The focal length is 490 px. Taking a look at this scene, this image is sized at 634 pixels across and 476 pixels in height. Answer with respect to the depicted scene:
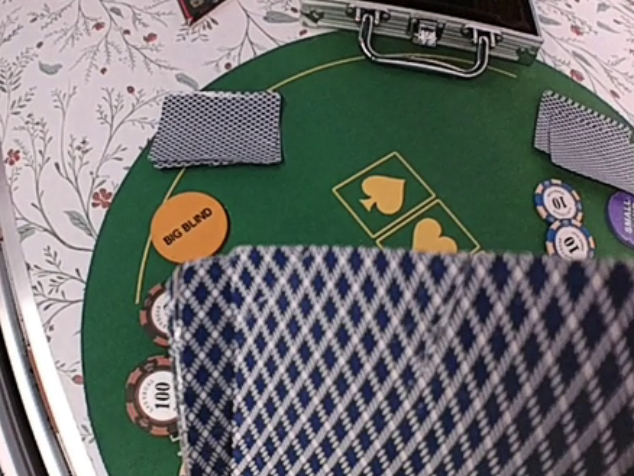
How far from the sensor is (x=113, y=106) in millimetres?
343

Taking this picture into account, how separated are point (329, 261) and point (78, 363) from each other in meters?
0.256

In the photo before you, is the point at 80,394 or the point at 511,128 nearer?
the point at 80,394

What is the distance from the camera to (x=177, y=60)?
36.5 centimetres

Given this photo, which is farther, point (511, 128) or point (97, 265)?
point (511, 128)

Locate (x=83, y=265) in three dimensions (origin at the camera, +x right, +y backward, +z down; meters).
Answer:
(-0.148, -0.288, 0.016)

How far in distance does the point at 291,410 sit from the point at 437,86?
34.8 centimetres

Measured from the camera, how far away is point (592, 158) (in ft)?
1.116

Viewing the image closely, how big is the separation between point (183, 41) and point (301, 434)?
0.381 m

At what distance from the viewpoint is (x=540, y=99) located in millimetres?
371

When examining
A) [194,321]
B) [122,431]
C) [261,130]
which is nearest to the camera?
[194,321]

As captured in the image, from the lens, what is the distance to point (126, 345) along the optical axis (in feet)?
0.876

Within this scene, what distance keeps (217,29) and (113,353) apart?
271mm

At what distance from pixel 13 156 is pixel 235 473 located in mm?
345

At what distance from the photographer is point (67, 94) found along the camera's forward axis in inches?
13.63

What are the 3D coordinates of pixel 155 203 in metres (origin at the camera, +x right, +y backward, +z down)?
(-0.104, -0.307, -0.023)

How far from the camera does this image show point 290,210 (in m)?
0.311

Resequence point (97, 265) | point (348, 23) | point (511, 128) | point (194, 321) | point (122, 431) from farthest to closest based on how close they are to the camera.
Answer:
1. point (348, 23)
2. point (511, 128)
3. point (97, 265)
4. point (122, 431)
5. point (194, 321)

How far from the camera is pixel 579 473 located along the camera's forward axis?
0.040m

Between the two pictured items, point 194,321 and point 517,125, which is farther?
point 517,125

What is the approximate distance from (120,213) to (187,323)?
0.260 metres

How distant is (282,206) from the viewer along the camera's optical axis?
0.312 metres

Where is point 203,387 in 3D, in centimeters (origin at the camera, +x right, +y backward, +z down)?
(-1.7, -6.9, 2.2)
